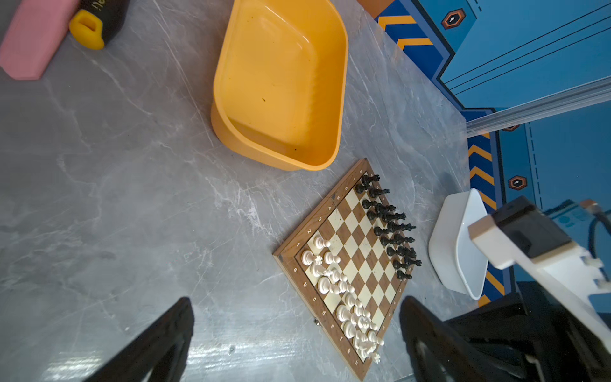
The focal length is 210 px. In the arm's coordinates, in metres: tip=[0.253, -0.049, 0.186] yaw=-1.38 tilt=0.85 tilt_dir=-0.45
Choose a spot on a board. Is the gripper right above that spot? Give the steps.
Board: pixel (357, 246)
Spot straight below the gripper: (205, 262)
Error right in the picture ≈ 0.232 m
Error up in the picture ≈ 0.005 m
Picture right, in the arm's axes = (cos(yaw), sin(yaw)) = (cos(-1.38), sin(-1.38)) = (0.190, -0.982)
Picture up, in the arm's axes = (-sin(yaw), cos(yaw)) = (0.982, 0.190)
Move = error right × picture right + error up × picture up = 0.232 × (0.190, -0.982) + 0.005 × (0.982, 0.190) = (0.049, -0.227) m
Goal = tip + move = (0.253, -0.049) + (0.049, -0.227) = (0.302, -0.276) m
Distance to move = √(0.049² + (-0.227)²) = 0.232 m
Lined up (within 0.02 m)? 0.232 ≥ 0.02, so no
